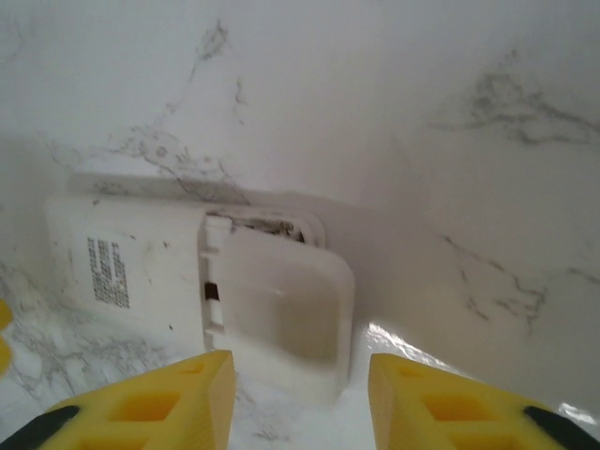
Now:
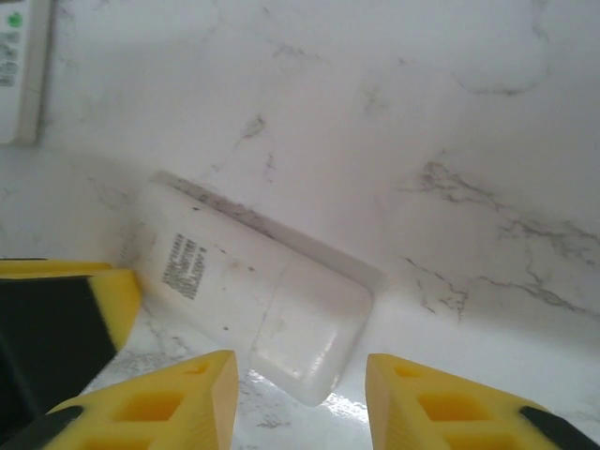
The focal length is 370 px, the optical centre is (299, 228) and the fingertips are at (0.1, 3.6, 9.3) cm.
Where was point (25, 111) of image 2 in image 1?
out of view
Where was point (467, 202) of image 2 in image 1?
[554, 144]
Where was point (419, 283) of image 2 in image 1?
[464, 275]
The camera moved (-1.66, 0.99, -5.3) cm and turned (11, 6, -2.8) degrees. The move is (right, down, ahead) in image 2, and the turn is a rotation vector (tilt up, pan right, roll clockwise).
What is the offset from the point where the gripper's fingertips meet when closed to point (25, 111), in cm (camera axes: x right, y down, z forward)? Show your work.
Same point in image 1: out of view, so can't triangulate
Estimated depth ≈ 23.0 cm
Right of the camera ≈ -17.3 cm
Down from the camera ≈ -7.4 cm
Offset = (right, down, depth) - fingertips = (-17.3, -7.4, 23.0) - (0.1, 3.6, 9.3) = (-17.4, -11.0, 13.7) cm
Between the fingers? no
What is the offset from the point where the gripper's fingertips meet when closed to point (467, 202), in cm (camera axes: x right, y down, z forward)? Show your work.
Same point in image 1: (554, 144)
Lens distortion: small
Without the rotation = (554, 144) rotated by (-11, -6, 2.8) degrees = (498, 230)
Shift in x = 498 - 467 = 31 px
Pixels from centre = 498 - 299 = 199 px
Depth = (focal length * move right - pixels from centre * move ahead) / shift = (370 * (-1.66) - 199 * (-5.3)) / 31 = (-614.2 - (-1054.7)) / 31 = 440.5 / 31 = 14.2 cm
Right of the camera = (x - centre x) * depth / focal length = (467 - 299) * 14.2 / 370 = 6.4 cm
Down from the camera = (y - centre y) * depth / focal length = (202 - 228) * 14.2 / 370 = -1.0 cm
Offset = (right, down, depth) - fingertips = (6.4, -1.0, 14.2) - (0.1, 3.6, 9.3) = (6.3, -4.6, 4.9) cm
Between the fingers? no
